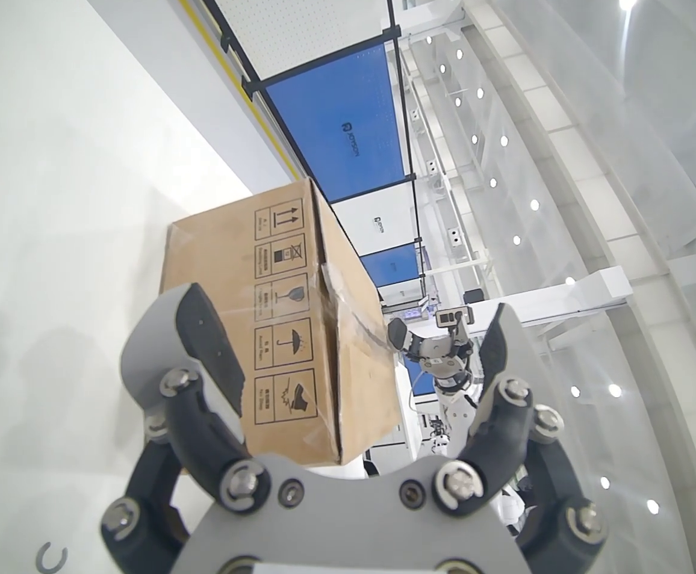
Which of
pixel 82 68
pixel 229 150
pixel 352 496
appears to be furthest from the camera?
pixel 229 150

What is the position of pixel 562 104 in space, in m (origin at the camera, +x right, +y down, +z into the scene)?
(4.040, -3.461, 5.157)

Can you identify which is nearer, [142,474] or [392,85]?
[142,474]

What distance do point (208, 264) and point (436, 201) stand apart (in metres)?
7.406

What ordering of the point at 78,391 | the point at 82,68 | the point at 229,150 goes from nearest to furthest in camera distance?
the point at 78,391, the point at 82,68, the point at 229,150

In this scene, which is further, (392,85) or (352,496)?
(392,85)

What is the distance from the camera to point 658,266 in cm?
443.8

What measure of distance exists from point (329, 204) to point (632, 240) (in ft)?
16.941

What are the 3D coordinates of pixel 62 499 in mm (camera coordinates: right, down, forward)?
(-178, 132, 161)

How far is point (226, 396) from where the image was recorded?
8.4cm

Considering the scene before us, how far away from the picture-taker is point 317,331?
20.7cm

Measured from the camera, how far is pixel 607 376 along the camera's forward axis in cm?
506.4

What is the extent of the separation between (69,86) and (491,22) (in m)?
8.443

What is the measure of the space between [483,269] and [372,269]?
3.497 metres

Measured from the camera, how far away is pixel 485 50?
616.7cm

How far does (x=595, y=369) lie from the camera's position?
5.300 metres

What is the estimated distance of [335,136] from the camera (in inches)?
103.41

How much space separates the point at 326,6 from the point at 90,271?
91.41 inches

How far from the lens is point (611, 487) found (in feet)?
16.077

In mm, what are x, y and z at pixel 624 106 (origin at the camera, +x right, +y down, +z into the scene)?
(4333, -2854, 4083)

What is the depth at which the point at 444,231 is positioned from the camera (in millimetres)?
6959

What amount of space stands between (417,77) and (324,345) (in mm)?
8954

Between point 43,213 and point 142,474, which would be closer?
point 142,474
